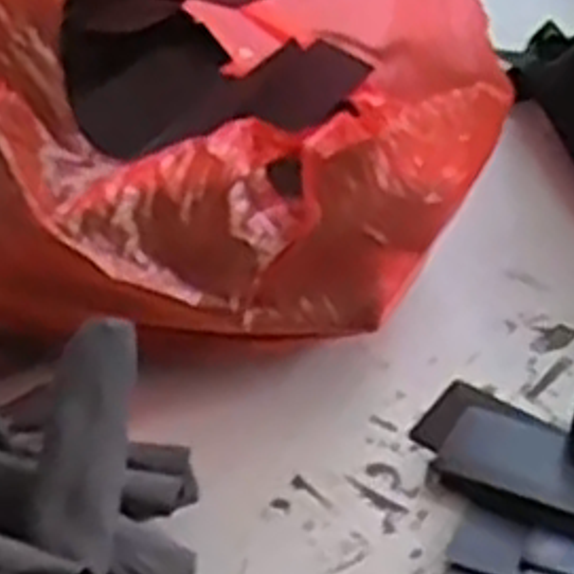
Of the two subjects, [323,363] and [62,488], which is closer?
[62,488]

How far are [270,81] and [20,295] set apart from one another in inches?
9.23

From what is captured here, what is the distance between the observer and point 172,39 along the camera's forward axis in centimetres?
79.7

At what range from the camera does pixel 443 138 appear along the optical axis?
640mm

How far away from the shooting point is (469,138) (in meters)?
0.645

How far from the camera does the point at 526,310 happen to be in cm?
70.8

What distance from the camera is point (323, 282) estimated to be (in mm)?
630

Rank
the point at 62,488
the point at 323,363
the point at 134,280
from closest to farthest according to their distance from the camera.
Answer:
the point at 62,488, the point at 134,280, the point at 323,363

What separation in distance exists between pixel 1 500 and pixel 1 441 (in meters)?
0.024

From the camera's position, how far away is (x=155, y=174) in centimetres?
64.9

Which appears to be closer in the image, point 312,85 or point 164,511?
point 164,511

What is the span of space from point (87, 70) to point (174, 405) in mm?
264

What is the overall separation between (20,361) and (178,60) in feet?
0.721

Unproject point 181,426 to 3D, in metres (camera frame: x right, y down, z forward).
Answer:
(-0.049, 0.064, 0.623)

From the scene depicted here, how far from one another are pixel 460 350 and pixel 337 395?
0.074 meters

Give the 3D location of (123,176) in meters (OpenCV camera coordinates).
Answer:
(-0.079, -0.054, 0.648)

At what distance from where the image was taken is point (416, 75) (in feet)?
2.782

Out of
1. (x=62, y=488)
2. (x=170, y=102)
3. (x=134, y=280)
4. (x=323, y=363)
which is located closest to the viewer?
(x=62, y=488)

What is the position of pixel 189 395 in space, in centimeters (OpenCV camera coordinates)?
(-4.6, 5.1, 64.1)

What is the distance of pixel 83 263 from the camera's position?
0.610 m

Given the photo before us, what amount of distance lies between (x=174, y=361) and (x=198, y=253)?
0.201 feet

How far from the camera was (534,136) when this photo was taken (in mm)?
793
